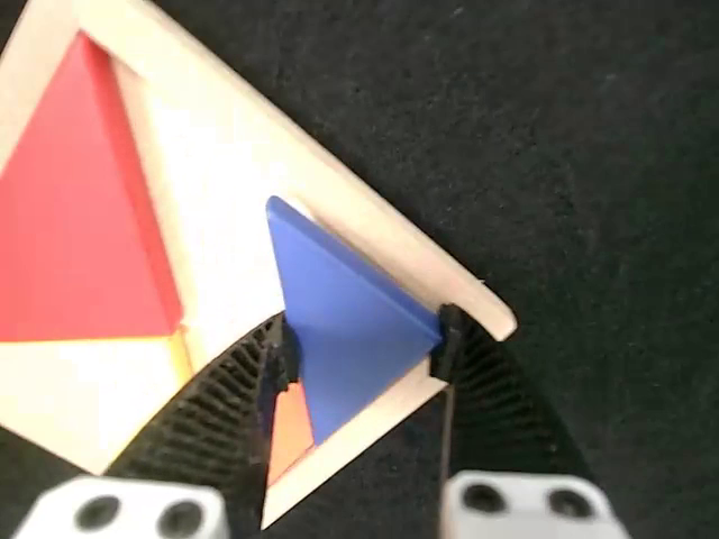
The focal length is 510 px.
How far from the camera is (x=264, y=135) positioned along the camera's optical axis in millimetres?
111

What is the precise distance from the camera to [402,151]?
11.5 cm

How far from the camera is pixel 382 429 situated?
14.5 centimetres

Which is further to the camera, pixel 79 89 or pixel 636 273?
pixel 636 273

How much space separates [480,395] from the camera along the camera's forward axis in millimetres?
98

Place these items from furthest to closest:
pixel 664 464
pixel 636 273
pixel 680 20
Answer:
1. pixel 664 464
2. pixel 636 273
3. pixel 680 20

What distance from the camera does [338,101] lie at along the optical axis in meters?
0.11

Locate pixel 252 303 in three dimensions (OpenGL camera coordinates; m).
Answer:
(-0.027, -0.011, -0.134)

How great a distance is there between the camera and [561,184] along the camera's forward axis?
11.8 cm

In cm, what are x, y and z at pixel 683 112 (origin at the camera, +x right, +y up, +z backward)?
(7.1, 3.2, -11.0)

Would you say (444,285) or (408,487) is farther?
(408,487)

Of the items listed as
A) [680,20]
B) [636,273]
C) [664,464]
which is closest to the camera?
[680,20]

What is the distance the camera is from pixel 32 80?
0.11 metres

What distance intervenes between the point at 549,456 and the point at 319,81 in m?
0.08

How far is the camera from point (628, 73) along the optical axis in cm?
10.7

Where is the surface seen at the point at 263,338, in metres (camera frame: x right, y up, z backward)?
(-0.021, -0.018, -0.118)

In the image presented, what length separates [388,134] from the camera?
0.11 m

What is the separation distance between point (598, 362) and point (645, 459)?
0.147 ft

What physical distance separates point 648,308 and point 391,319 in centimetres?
7.0

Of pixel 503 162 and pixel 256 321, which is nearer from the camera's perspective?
pixel 503 162

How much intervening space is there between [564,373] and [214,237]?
0.336 feet

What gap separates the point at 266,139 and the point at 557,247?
7.4 centimetres

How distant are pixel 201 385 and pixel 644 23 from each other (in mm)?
114
